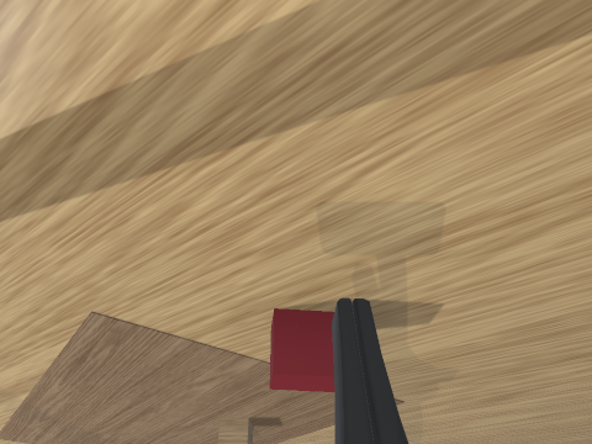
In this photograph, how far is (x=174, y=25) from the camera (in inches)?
6.16

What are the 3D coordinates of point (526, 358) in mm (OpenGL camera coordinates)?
(210, -125, -399)

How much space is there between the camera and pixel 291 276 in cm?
29.1

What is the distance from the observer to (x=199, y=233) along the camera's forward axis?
0.253 m

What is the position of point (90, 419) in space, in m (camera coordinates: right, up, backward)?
(-0.279, -0.268, -0.556)

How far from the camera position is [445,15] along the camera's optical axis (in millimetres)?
157

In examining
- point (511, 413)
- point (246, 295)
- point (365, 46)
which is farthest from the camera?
point (511, 413)

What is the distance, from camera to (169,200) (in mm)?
230

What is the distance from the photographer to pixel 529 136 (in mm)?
201

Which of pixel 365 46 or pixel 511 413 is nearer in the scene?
pixel 365 46

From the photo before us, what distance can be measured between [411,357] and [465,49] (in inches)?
11.85

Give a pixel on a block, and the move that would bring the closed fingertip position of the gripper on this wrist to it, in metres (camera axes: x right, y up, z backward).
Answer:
(301,350), offset (-0.012, -0.067, -0.179)

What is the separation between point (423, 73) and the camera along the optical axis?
0.574ft

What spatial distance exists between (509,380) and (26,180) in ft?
1.520

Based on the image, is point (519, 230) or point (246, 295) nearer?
point (519, 230)

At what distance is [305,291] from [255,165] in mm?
126

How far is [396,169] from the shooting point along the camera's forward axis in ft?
0.707

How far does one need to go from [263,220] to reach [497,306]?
198 millimetres
